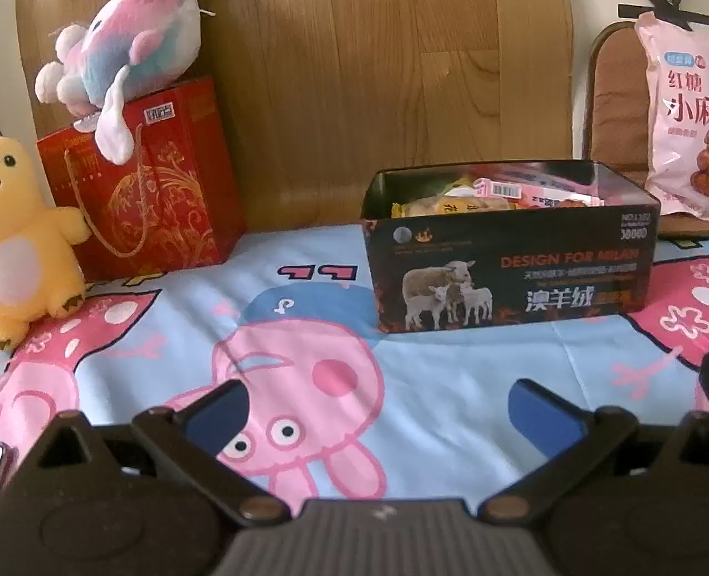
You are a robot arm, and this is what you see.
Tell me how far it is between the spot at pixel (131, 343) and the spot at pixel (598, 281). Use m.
About 0.356 metres.
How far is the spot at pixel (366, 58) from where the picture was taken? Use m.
About 0.392 metres.
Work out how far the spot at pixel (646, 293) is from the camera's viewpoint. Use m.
About 0.256 metres.
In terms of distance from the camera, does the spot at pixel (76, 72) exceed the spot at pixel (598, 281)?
Yes.
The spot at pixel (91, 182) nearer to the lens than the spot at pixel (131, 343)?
No.
